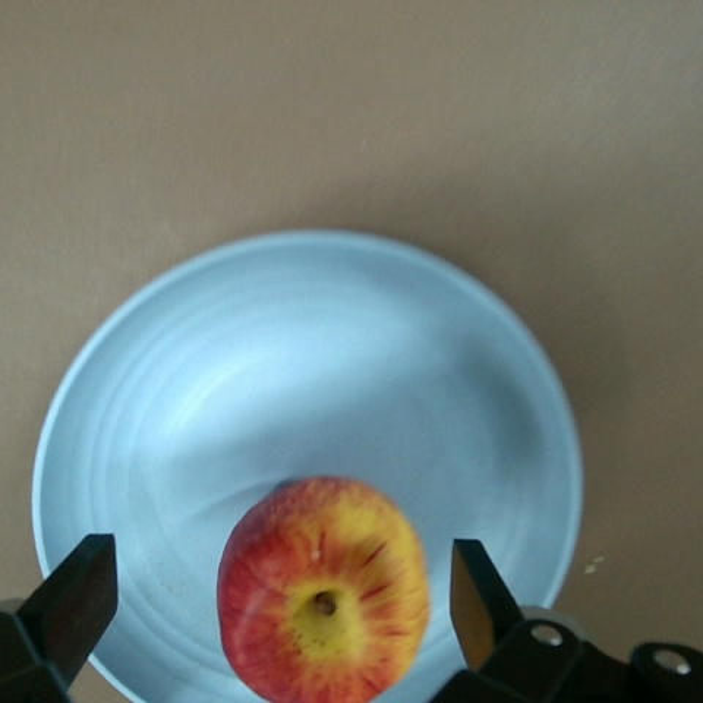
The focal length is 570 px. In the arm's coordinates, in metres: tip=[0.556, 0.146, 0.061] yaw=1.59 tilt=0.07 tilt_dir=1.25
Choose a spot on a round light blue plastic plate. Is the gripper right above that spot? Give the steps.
Round light blue plastic plate: pixel (287, 352)
Going straight down, the gripper lands at: (285, 562)
Error right in the image ≈ 0.002 m
Error up in the image ≈ 0.058 m
Image right, in the arm's axes = (cos(yaw), sin(yaw)) = (cos(1.59), sin(1.59)) = (-0.019, 1.000)
Image up, in the arm's axes = (-sin(yaw), cos(yaw)) = (-1.000, -0.019)
Move = error right × image right + error up × image up = 0.002 × (-0.019, 1.000) + 0.058 × (-1.000, -0.019) = (-0.058, 0.001) m
New position = tip + move = (0.556, 0.146) + (-0.058, 0.001) = (0.498, 0.147) m
Length of the move = √((-0.058)² + 0.001²) = 0.058 m
Lined up (within 0.02 m)? 0.058 ≥ 0.02, so no
